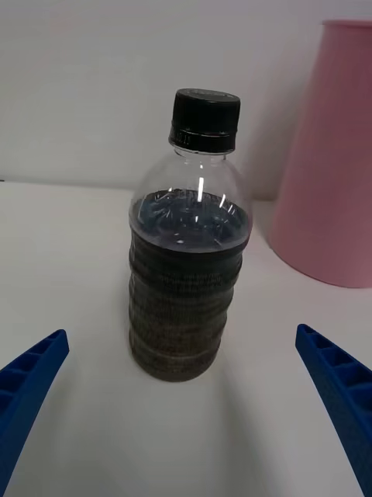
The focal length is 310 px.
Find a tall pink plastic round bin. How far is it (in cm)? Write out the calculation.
Pixel: (323, 214)
Edge pixels: (321, 43), (321, 279)
Apparent size = 279 - 43 = 236 px
Actual size ≈ 22.0 cm
Depth = focal length · actual size / apparent size = 310 · 22.0 / 236 = 28.9 cm
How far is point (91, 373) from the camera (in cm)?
21.0
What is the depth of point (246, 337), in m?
0.252
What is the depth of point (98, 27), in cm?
34.2
